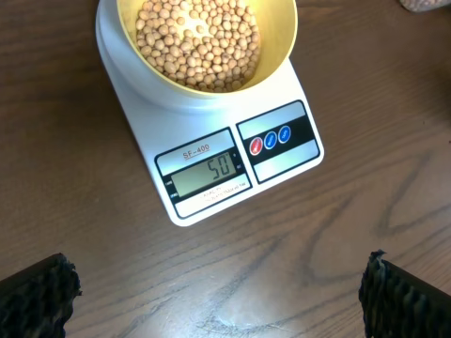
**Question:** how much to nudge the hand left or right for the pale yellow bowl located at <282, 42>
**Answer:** 4.4 centimetres to the right

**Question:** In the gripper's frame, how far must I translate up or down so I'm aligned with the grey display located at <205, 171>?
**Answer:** 3.9 centimetres down

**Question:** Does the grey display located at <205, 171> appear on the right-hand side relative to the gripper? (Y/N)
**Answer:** N

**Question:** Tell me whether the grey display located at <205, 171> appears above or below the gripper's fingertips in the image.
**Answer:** above

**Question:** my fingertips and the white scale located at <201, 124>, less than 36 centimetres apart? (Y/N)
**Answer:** Y

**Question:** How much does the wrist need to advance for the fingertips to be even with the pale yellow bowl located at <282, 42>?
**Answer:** roughly 16.6 centimetres

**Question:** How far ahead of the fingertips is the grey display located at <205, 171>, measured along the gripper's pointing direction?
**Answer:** roughly 15.2 centimetres

